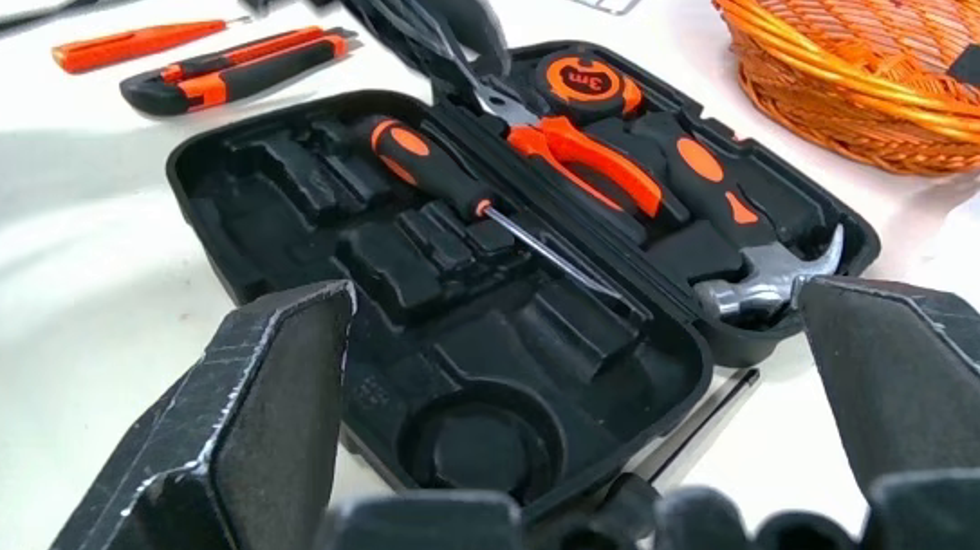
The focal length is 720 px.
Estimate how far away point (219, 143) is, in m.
0.34
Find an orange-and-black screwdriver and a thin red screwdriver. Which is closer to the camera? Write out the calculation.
Orange-and-black screwdriver: pixel (473, 201), depth: about 33.4 cm
Thin red screwdriver: pixel (141, 38), depth: about 42.2 cm
Compare the depths: 33.4 < 42.2
Closer: orange-and-black screwdriver
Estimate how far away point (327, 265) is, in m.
0.30
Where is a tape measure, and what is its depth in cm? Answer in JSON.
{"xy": [582, 85], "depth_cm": 42.3}
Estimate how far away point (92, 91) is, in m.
0.39
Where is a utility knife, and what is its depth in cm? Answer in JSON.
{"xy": [239, 67], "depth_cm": 40.7}
